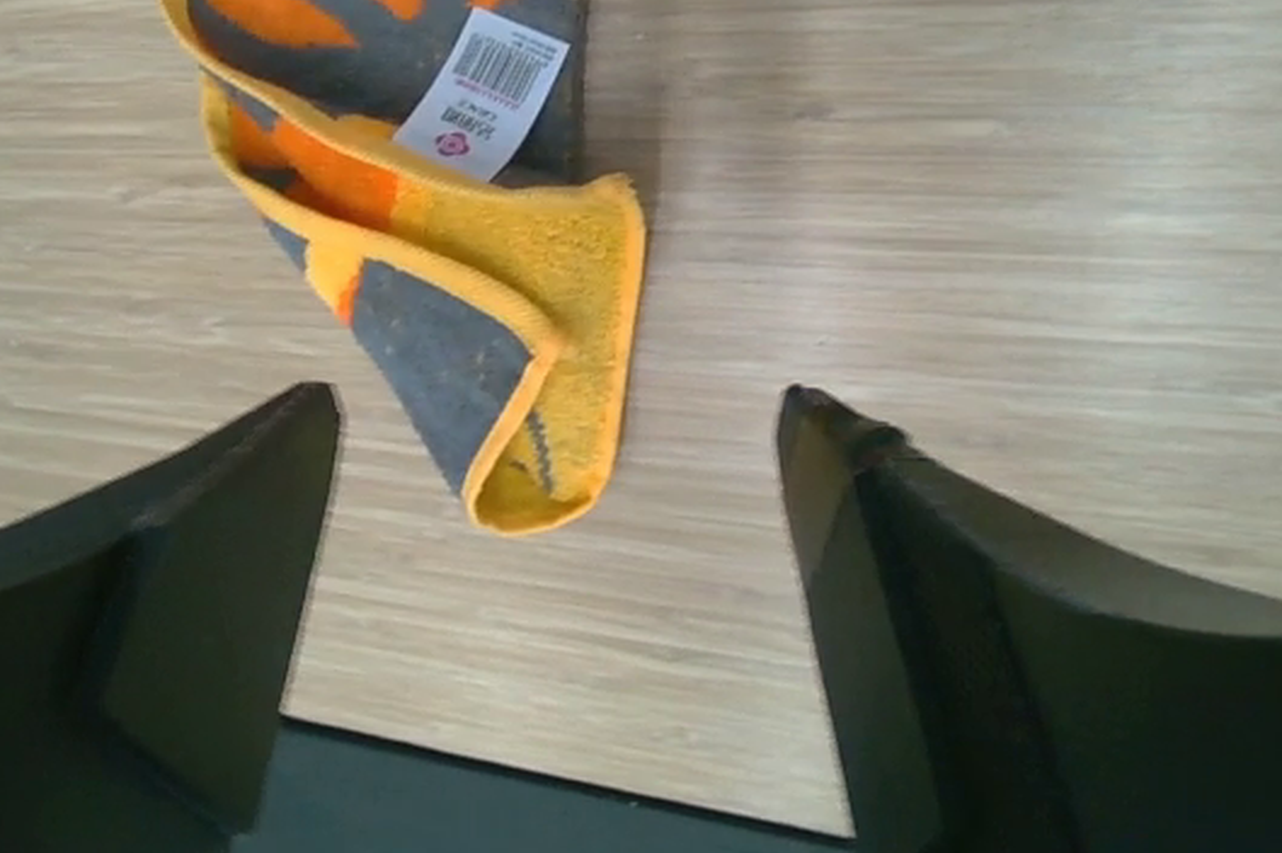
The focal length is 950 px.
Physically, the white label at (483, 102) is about 44 millimeters in length.
